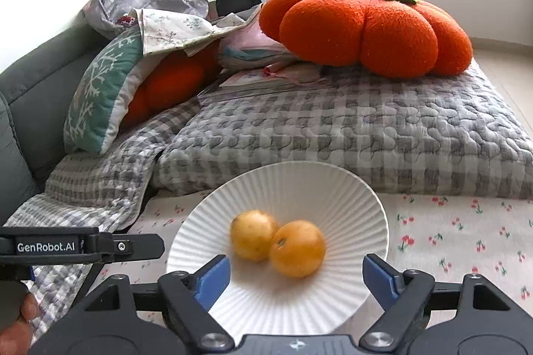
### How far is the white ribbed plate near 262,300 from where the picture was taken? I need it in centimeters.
23.3 centimeters

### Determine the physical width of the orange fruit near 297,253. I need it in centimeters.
4.6 centimeters

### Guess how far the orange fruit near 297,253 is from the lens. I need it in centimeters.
22.5 centimeters

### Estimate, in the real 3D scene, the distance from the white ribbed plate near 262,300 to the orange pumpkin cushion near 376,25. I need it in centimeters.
34.7 centimeters

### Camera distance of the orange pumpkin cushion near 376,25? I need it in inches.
11.9 inches

